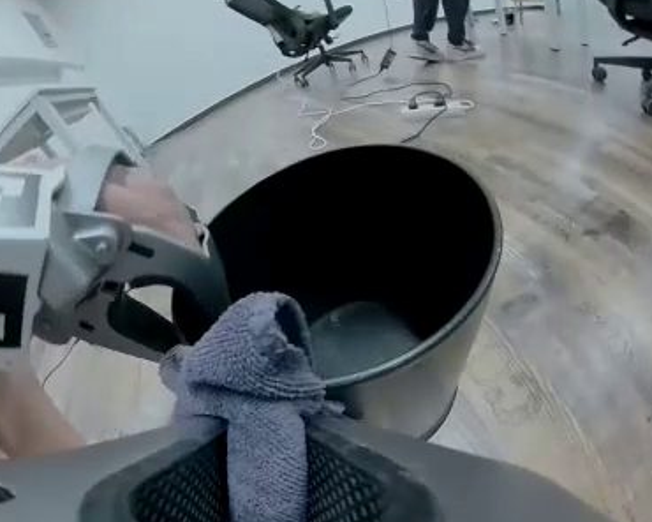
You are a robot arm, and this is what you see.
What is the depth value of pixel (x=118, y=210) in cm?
I'd estimate 10.9cm.
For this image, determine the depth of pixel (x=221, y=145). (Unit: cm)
That's 154.8cm.
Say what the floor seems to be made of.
Wood or wood-look planks
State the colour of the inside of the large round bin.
Black
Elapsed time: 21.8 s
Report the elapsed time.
21.8 s
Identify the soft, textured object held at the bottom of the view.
It is a cloth, like a small towel.
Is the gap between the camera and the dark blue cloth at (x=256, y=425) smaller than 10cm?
Yes.
